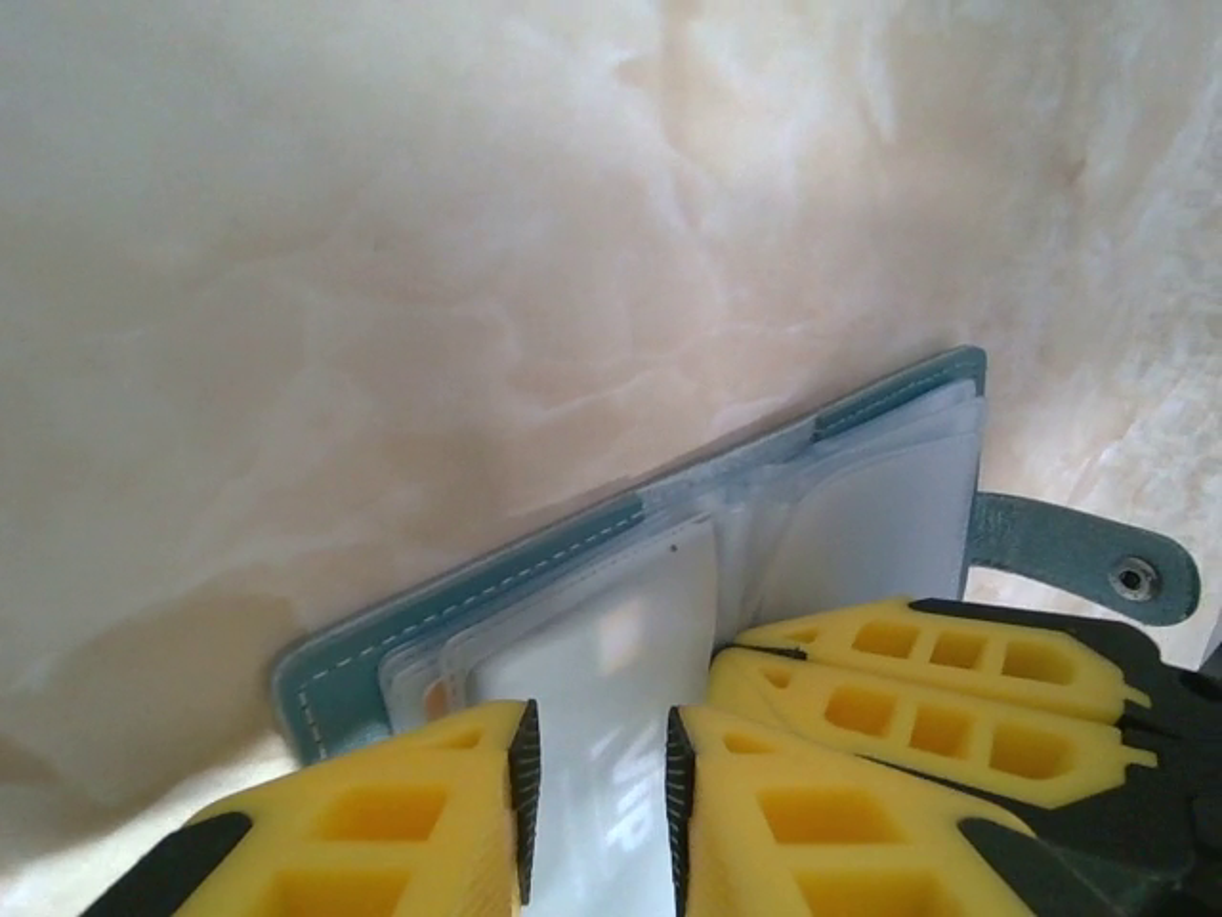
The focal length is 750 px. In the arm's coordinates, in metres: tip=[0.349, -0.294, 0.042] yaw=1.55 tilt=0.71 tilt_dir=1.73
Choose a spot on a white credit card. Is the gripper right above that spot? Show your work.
White credit card: pixel (611, 640)
Spot straight below the gripper: (525, 675)
Offset right in the picture ≈ 0.016 m
Offset up in the picture ≈ -0.001 m
Picture right, in the arm's axes = (cos(yaw), sin(yaw)) = (cos(1.55), sin(1.55)) = (0.021, 1.000)
Picture up, in the arm's axes = (-sin(yaw), cos(yaw)) = (-1.000, 0.021)
Move = offset right * picture right + offset up * picture up = 0.016 * (0.021, 1.000) + (-0.001) * (-1.000, 0.021) = (0.001, 0.016) m
Goal = tip + move = (0.349, -0.294) + (0.001, 0.016) = (0.350, -0.278) m
Length of the move = sqrt(0.001^2 + 0.016^2) = 0.016 m
Lined up (within 0.02 m)? 0.016 < 0.02, so yes
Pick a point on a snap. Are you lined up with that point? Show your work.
Snap: pixel (1137, 577)
Spot straight below the gripper: (525, 675)
Offset right in the picture ≈ 0.135 m
Offset up in the picture ≈ -0.014 m (measured parallel to the ground, though from here the point appears above the landing spot)
Picture right, in the arm's axes = (cos(yaw), sin(yaw)) = (cos(1.55), sin(1.55)) = (0.021, 1.000)
Picture up, in the arm's axes = (-sin(yaw), cos(yaw)) = (-1.000, 0.021)
Move = offset right * picture right + offset up * picture up = 0.135 * (0.021, 1.000) + (-0.014) * (-1.000, 0.021) = (0.017, 0.135) m
Goal = tip + move = (0.349, -0.294) + (0.017, 0.135) = (0.366, -0.159) m
Length of the move = sqrt(0.017^2 + 0.135^2) = 0.136 m
Lined up (within 0.02 m)? 0.136 >= 0.02, so no
